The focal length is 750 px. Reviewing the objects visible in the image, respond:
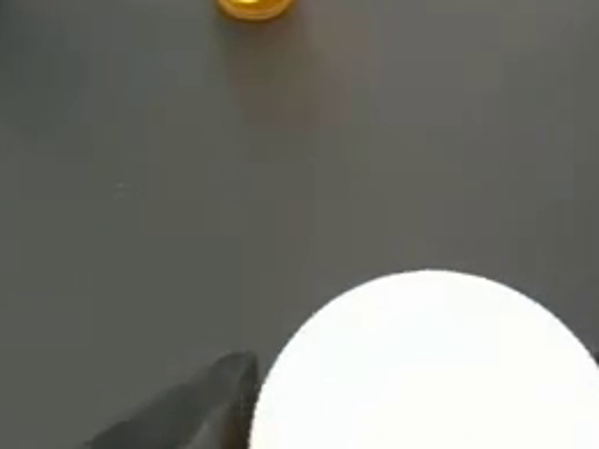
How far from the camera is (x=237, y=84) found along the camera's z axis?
190 mm

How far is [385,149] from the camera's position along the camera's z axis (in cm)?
18.1

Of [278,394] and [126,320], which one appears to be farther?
[126,320]

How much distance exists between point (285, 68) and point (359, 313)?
0.364ft

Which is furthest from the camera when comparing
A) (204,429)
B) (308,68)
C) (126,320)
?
(308,68)

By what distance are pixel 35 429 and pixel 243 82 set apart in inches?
3.70

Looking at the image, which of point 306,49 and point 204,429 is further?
point 306,49

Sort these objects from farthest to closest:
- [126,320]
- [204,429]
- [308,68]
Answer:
1. [308,68]
2. [126,320]
3. [204,429]

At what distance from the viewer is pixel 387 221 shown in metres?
0.17

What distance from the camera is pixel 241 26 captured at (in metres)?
0.20

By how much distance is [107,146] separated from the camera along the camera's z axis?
184 millimetres

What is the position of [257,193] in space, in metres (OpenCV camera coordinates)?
(-0.009, -0.007, 0.178)

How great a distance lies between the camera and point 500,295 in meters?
0.09

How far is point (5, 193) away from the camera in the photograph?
18.0 cm

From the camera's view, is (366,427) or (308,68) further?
(308,68)

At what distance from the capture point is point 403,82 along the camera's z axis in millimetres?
189

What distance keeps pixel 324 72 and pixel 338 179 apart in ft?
0.10

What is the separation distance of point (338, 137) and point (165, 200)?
0.144 ft

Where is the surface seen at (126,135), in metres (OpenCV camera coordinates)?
(-0.041, -0.021, 0.185)

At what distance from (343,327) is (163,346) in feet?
0.26

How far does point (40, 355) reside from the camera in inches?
6.42

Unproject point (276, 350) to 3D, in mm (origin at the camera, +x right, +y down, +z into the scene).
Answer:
(-5, 27, 161)
